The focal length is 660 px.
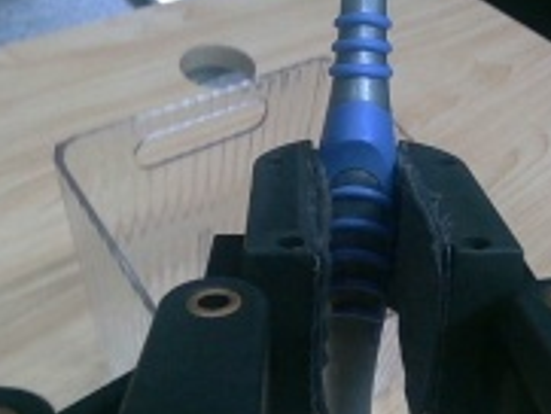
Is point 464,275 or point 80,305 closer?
point 464,275

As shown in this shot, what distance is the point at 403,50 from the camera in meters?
0.478

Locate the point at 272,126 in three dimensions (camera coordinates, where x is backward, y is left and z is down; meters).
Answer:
(-0.255, 0.001, -0.031)

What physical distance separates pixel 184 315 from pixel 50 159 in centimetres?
30.9

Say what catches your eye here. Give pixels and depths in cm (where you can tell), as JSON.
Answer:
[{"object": "clear box", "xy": [168, 171]}, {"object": "toothbrush", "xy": [363, 44], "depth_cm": 10.3}]

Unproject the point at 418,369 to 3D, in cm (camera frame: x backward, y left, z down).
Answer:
(-8.5, -1.8, 2.1)

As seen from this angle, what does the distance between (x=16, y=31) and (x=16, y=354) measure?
4.549ft

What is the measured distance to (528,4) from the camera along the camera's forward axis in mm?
1382

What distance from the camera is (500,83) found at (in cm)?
46.2

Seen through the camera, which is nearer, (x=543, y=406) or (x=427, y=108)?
(x=543, y=406)

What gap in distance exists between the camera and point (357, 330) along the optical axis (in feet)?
0.328

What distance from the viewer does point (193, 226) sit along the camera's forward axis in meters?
0.266

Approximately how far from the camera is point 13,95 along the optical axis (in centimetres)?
39.1

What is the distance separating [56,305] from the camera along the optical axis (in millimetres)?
296

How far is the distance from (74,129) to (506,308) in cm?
33.8

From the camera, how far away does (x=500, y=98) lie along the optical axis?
0.450m

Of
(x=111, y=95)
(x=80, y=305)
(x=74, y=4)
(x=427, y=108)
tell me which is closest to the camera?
(x=80, y=305)

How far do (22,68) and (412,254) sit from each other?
1.238 ft
